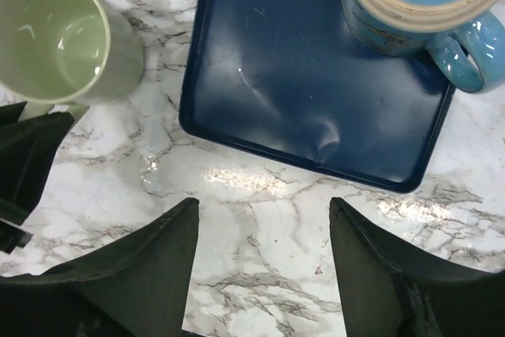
Q: After a left-right flip of the picture, where would the pale green mug sit relative to the teal handle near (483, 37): left or right?
A: right
Q: Along the image's horizontal, which way should someone push the pale green mug to move it toward the teal handle, right or left?
A: right
Q: If someone wrongly assumed the pale green mug and the teal handle were equally far from the camera, would they underestimate or overestimate how big the pale green mug is compared with the teal handle?
A: underestimate
Q: Relative to the pale green mug, does the teal handle belong to the background or the foreground of the shot?
A: the foreground
